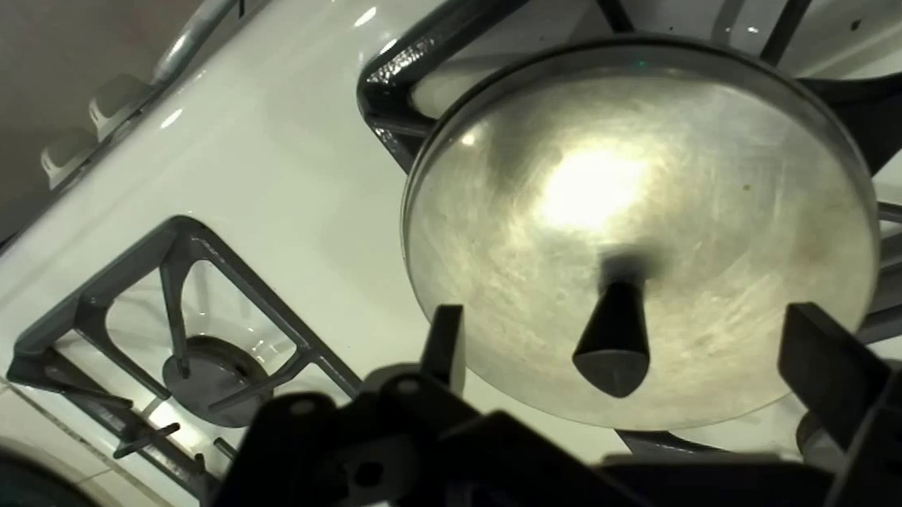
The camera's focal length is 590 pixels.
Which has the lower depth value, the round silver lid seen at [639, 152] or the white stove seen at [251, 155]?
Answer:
The round silver lid.
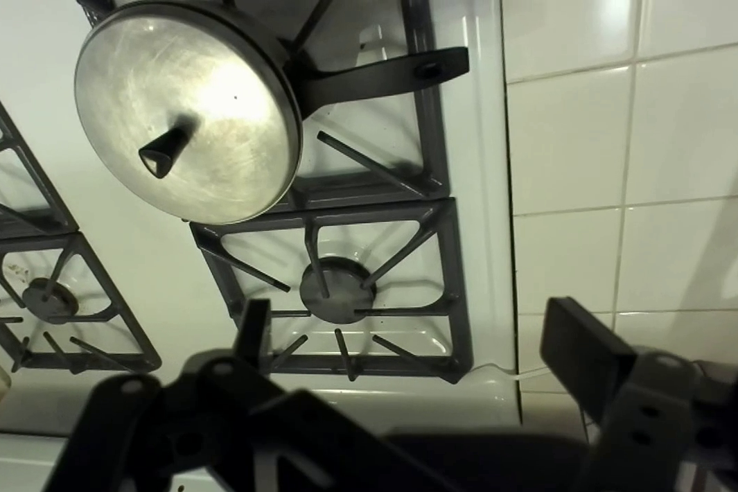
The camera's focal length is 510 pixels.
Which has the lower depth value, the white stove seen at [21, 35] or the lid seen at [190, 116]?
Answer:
The lid.
